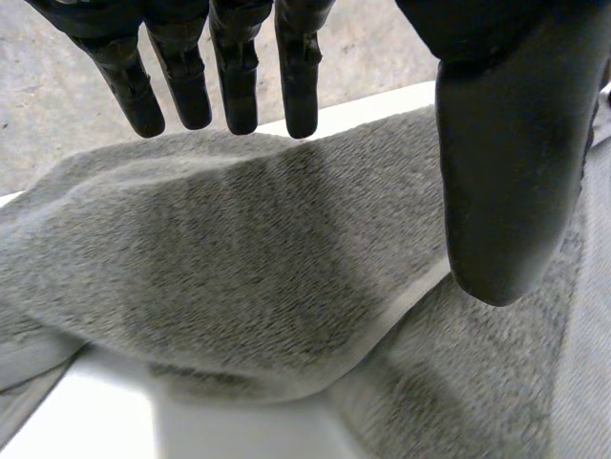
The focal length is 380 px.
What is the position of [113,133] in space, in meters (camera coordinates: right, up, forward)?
(-0.330, 0.169, 0.636)

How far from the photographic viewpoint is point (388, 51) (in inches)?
32.42

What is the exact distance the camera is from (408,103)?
746mm

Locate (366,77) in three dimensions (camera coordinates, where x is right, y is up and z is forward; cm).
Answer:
(13.1, 34.0, 82.2)

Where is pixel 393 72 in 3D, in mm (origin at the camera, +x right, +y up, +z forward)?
(198, 365, 848)

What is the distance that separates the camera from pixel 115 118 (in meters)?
0.630

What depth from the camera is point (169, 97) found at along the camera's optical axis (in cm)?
65.6

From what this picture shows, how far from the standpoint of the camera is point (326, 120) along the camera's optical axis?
72.1 centimetres

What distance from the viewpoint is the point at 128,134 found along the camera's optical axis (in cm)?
64.7

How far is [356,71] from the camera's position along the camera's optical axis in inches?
31.71

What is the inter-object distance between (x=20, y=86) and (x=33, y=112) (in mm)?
38

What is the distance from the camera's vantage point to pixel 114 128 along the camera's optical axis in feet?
2.081

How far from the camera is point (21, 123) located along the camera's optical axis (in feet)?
1.885
